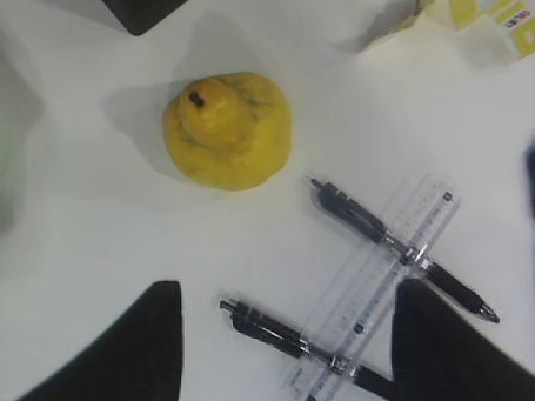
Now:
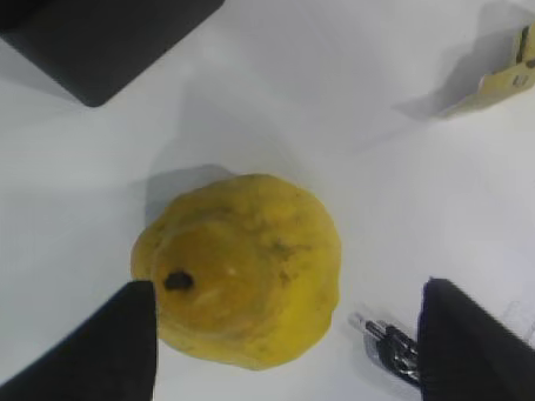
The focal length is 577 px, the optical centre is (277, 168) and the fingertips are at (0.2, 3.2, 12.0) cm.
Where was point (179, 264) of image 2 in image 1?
[195, 90]
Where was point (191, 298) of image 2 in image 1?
[201, 111]
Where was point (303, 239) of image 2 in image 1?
[268, 100]
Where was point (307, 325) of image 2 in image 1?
[270, 155]
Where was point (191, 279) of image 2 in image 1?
[202, 101]
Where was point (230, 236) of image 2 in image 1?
[224, 86]
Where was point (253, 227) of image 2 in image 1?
[237, 88]
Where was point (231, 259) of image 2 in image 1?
[224, 95]
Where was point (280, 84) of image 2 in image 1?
[258, 25]
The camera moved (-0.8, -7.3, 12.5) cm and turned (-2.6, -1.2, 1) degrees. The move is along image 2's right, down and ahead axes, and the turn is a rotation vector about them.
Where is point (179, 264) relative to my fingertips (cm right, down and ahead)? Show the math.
In image 1: (195, 90)
Lens distortion: small
Without the rotation = (195, 90) rotated by (2.6, 1.2, -1) degrees = (205, 65)
Shift in y = 65 - 264 = -199 px
Pixels from centre = 65 - 168 = -103 px
Depth = (focal length * move down - pixels from centre * move ahead) / shift = (577 * (-7.3) - (-103) * 12.5) / (-199) = (-4212.1 - (-1287.5)) / (-199) = -2924.6 / (-199) = 14.7 cm
Right of the camera = (x - centre x) * depth / focal length = (179 - 277) * 14.7 / 577 = -2.5 cm
Down from the camera = (y - centre y) * depth / focal length = (264 - 168) * 14.7 / 577 = 2.4 cm
From the fingertips = (right, down, depth) - fingertips = (-2.5, 2.4, 14.7) - (0.2, 3.2, 12.0) = (-2.7, -0.8, 2.7) cm
Would closing now pinch that exact spot? no
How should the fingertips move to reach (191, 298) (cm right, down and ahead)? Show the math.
In image 1: (201, 111)
Lens distortion: small
Without the rotation = (201, 111) rotated by (2.6, 1.2, -1) degrees = (212, 86)
Shift in y = 86 - 298 = -212 px
Pixels from centre = 86 - 168 = -82 px
Depth = (focal length * move down - pixels from centre * move ahead) / shift = (577 * (-7.3) - (-82) * 12.5) / (-212) = (-4212.1 - (-1025)) / (-212) = -3187.1 / (-212) = 15.0 cm
Right of the camera = (x - centre x) * depth / focal length = (191 - 277) * 15.0 / 577 = -2.2 cm
Down from the camera = (y - centre y) * depth / focal length = (298 - 168) * 15.0 / 577 = 3.4 cm
From the fingertips = (right, down, depth) - fingertips = (-2.2, 3.4, 15.0) - (0.2, 3.2, 12.0) = (-2.4, 0.2, 3.0) cm
Would closing now pinch that exact spot? no
